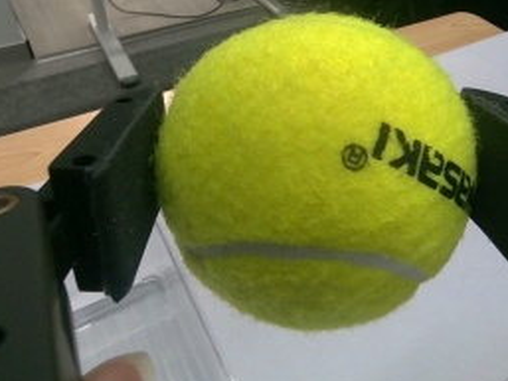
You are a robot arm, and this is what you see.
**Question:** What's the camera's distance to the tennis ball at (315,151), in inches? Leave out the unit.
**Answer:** 3.1

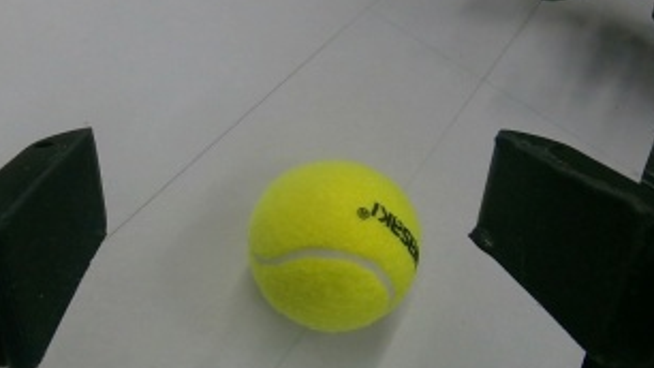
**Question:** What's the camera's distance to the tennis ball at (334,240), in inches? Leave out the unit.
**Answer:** 6.0

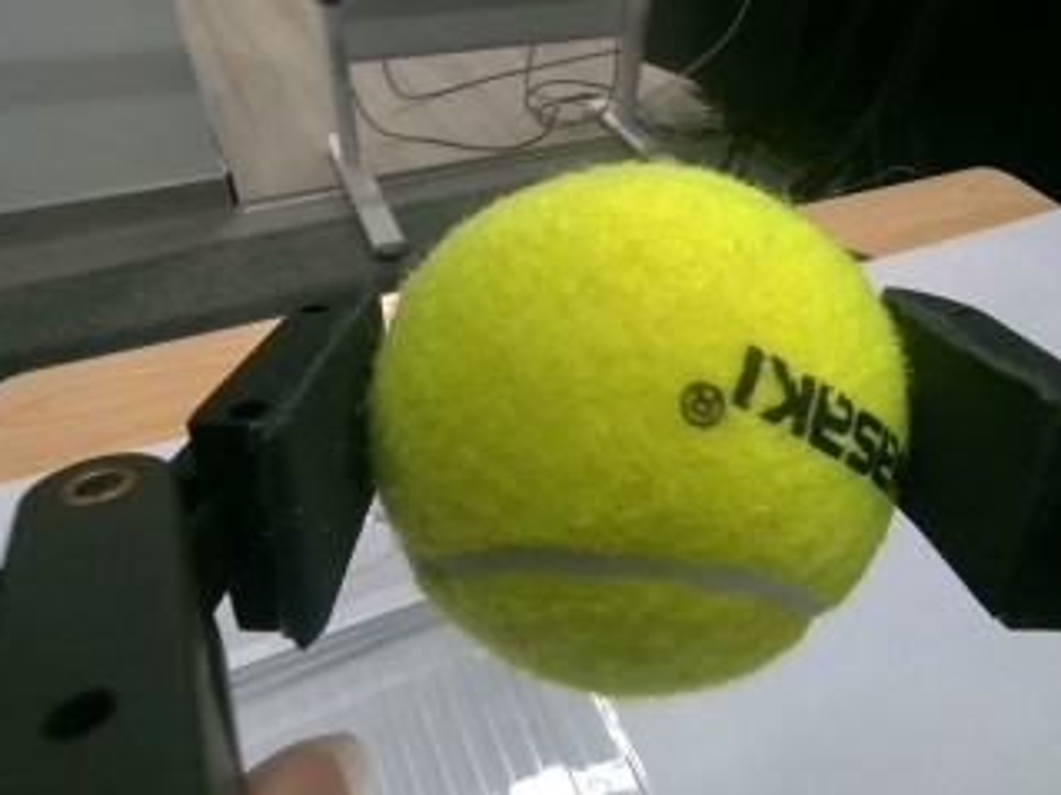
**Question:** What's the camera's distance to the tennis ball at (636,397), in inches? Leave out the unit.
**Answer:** 3.0

